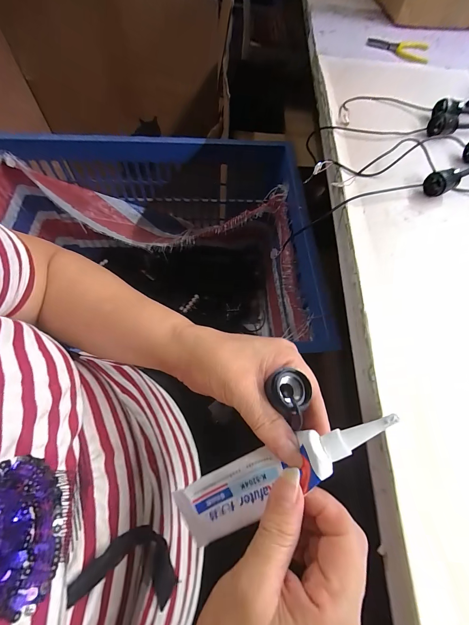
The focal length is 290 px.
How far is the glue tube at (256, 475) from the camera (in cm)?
17.3
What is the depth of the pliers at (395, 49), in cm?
56.4
